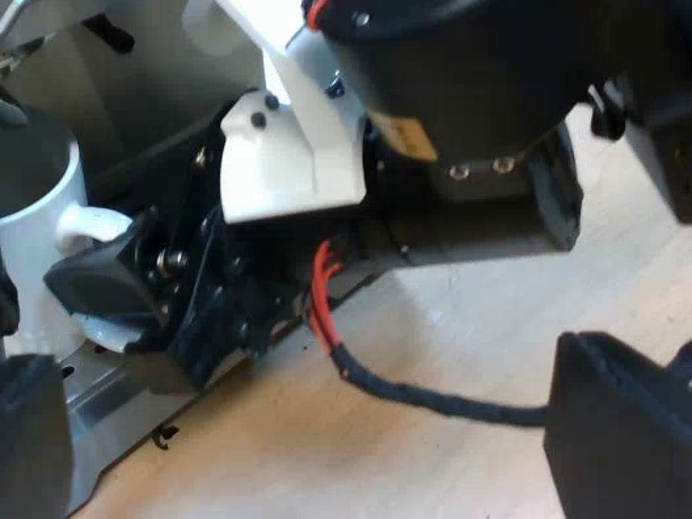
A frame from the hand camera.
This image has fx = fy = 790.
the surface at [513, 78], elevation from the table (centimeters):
25.7
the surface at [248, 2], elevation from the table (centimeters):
24.5
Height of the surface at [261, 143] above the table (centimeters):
19.6
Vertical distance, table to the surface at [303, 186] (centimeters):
19.5
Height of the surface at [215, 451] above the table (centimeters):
0.0
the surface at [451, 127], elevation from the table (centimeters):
24.1
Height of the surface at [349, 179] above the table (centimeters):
20.3
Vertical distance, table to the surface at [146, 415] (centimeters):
3.6
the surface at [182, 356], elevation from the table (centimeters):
15.3
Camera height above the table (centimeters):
35.6
